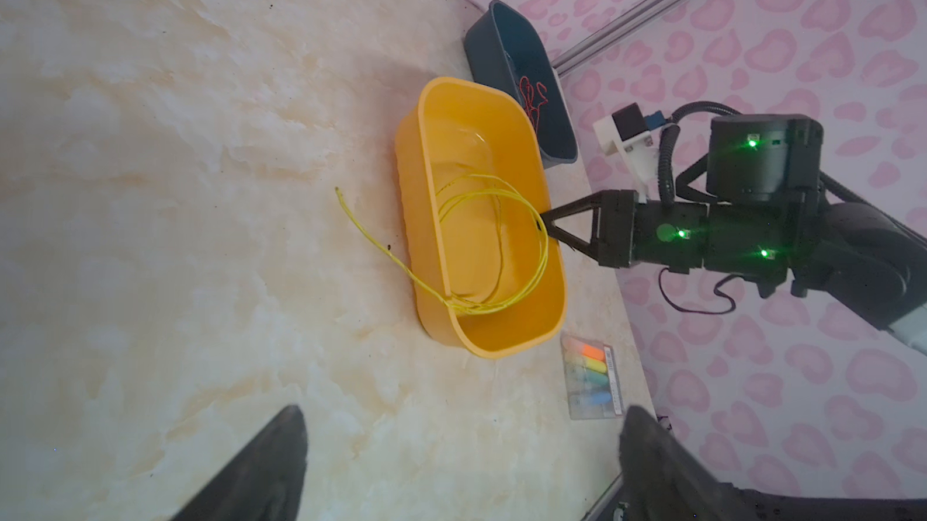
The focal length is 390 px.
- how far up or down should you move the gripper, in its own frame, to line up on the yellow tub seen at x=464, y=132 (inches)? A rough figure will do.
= down 2
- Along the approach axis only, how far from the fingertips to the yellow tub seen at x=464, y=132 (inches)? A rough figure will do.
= 16
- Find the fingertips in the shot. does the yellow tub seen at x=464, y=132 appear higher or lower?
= higher
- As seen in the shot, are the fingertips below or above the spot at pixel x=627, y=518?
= above
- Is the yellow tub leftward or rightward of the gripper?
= right
